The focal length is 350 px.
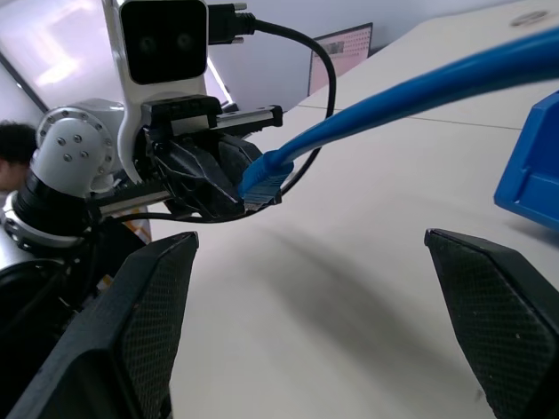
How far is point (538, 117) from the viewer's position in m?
0.208

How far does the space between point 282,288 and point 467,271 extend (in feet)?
0.754

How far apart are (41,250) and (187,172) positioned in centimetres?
21.4

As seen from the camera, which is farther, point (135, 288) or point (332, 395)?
point (332, 395)

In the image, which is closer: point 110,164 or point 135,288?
point 135,288

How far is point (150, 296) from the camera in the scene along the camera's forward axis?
68mm

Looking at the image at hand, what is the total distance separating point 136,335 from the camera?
6.2 cm

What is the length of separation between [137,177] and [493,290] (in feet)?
0.582

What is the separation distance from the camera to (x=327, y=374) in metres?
0.219

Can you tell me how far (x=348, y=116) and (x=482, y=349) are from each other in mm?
58

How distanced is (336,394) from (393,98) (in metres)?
0.192

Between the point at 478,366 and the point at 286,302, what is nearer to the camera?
the point at 478,366

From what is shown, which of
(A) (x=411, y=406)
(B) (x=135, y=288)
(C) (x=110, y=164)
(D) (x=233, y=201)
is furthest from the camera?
(C) (x=110, y=164)

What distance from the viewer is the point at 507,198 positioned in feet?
0.724

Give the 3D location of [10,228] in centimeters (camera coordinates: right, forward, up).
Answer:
(-21.3, 27.3, -1.5)

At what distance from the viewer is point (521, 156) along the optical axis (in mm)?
216

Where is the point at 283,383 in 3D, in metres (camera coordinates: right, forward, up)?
(0.003, 0.229, -0.114)

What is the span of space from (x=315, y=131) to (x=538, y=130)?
19.4cm

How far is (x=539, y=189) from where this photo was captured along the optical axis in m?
0.209

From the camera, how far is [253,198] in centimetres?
12.0

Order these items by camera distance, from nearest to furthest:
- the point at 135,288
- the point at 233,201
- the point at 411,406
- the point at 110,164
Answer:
the point at 135,288, the point at 233,201, the point at 411,406, the point at 110,164

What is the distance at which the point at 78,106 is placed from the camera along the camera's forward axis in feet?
0.801

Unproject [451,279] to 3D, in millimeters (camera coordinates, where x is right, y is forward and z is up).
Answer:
(44, 90, -18)
